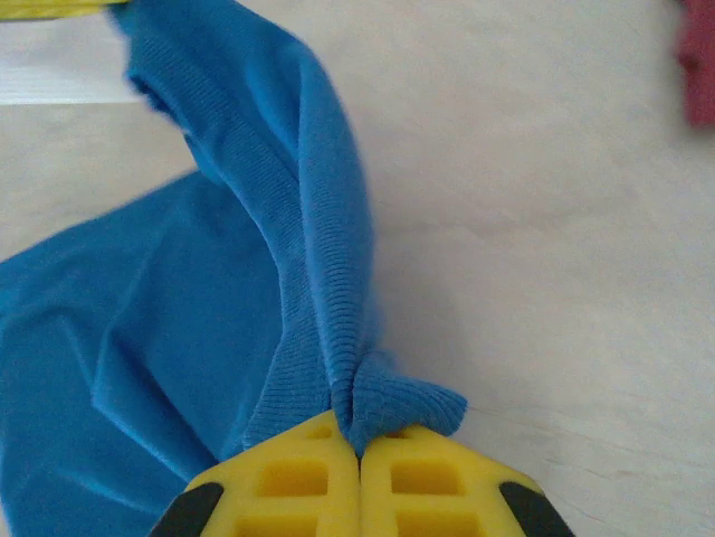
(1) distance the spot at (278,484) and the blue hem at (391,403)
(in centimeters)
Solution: ~2.4 centimeters
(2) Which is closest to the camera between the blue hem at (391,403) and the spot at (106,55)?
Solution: The blue hem at (391,403)
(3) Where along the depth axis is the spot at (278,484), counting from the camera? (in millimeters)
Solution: ~72 millimeters
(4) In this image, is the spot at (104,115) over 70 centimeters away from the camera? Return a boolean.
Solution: False
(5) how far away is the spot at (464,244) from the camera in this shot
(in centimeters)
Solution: ~27.3 centimeters
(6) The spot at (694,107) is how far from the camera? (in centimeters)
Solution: ~24.3 centimeters
